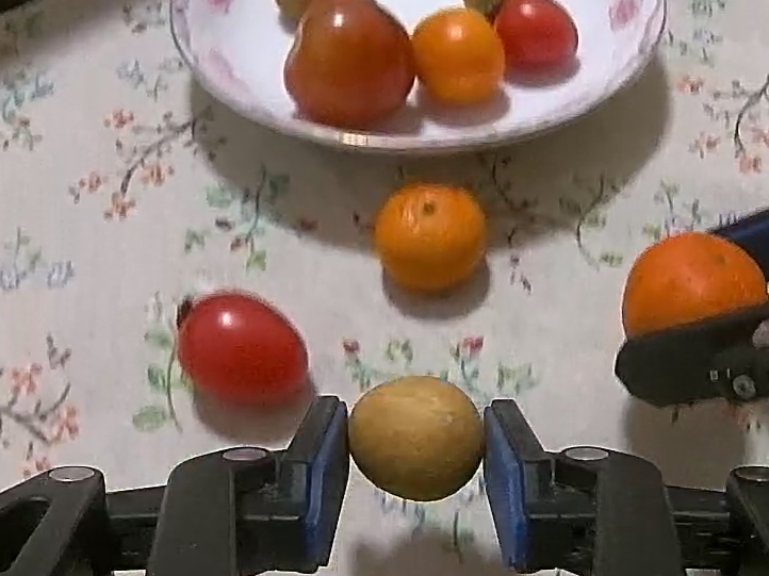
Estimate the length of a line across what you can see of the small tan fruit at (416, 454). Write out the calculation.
True span ≈ 2.4 cm
Opposite edges: (416, 375), (416, 502)
Apparent span = 502 − 375 = 127 px
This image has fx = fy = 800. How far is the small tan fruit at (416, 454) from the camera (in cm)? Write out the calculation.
Distance from the camera = focal length × true span / apparent span = 800 × 2.4 / 127 = 15.1 cm
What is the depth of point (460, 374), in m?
0.22
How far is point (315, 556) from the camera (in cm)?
10.5
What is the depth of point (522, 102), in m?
0.28
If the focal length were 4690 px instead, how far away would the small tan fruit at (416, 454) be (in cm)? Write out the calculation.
Distance from the camera = focal length × true span / apparent span = 4690 × 2.4 / 127 = 88.6 cm
